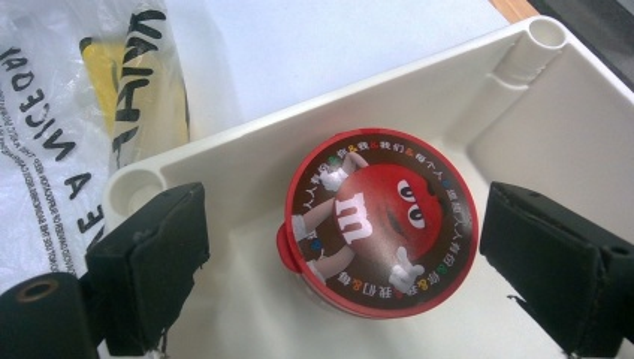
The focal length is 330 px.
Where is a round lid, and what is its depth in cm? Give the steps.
Location: (377, 235)
Endpoints: (289, 193), (475, 255)
Apparent span = √((475 − 289)² + (255 − 193)²) = 196 px
Physical span ≈ 6.2 cm
Depth = focal length × physical span / apparent span = 330 × 6.2 / 196 = 10.4 cm
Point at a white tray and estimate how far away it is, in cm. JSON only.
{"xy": [530, 126], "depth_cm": 16.3}
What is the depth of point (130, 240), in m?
0.064
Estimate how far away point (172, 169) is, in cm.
10.4
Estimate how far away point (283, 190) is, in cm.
16.1
